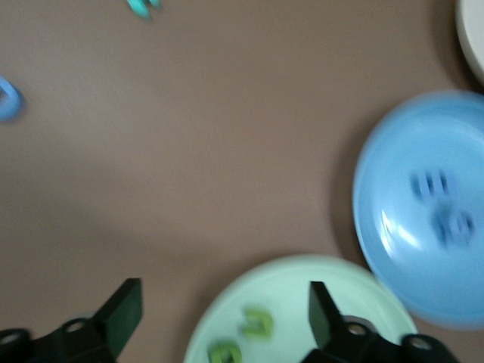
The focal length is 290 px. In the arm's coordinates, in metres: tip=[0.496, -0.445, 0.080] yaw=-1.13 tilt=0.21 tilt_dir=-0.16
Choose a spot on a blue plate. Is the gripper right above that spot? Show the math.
Blue plate: pixel (419, 185)
Going straight down, the gripper lands at: (220, 267)
Offset right in the picture ≈ 0.190 m
Offset up in the picture ≈ 0.067 m
Picture right, in the arm's axes = (cos(yaw), sin(yaw)) = (cos(-1.13), sin(-1.13)) = (0.427, -0.904)
Picture up, in the arm's axes = (-sin(yaw), cos(yaw)) = (0.904, 0.427)
Move = offset right · picture right + offset up · picture up = 0.190 · (0.427, -0.904) + 0.067 · (0.904, 0.427) = (0.142, -0.143) m
New position = tip + move = (0.496, -0.445) + (0.142, -0.143) = (0.638, -0.588) m
Distance to move = √(0.142² + (-0.143)²) = 0.202 m
Lined up (within 0.02 m)? 0.202 ≥ 0.02, so no
